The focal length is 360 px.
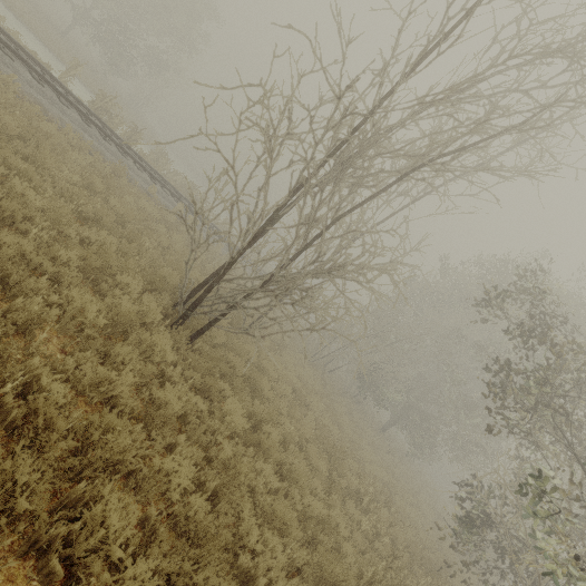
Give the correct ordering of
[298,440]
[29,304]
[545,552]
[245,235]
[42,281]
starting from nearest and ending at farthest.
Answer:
[29,304], [42,281], [545,552], [245,235], [298,440]

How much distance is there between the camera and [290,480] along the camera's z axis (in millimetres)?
7761

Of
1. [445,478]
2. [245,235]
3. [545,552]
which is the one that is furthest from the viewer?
[445,478]

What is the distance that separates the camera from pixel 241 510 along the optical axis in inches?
234

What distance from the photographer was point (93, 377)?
4.82m

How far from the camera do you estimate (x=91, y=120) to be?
13521 millimetres

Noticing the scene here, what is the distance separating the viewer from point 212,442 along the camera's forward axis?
21.4ft

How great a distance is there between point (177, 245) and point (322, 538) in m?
9.80

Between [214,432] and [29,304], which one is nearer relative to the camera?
[29,304]

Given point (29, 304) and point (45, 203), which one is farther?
point (45, 203)

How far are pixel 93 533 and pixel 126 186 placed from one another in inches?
466

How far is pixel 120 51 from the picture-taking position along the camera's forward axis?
2776cm

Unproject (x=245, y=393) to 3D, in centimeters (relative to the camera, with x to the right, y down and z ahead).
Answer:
(-113, 240, 881)

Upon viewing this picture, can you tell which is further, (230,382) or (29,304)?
(230,382)

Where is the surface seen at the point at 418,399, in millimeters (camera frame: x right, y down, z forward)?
(9249, 7735, 26541)

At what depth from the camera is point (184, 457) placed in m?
5.33

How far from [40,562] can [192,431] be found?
2.97m

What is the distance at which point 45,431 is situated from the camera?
12.5 ft

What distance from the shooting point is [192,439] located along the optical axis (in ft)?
19.9
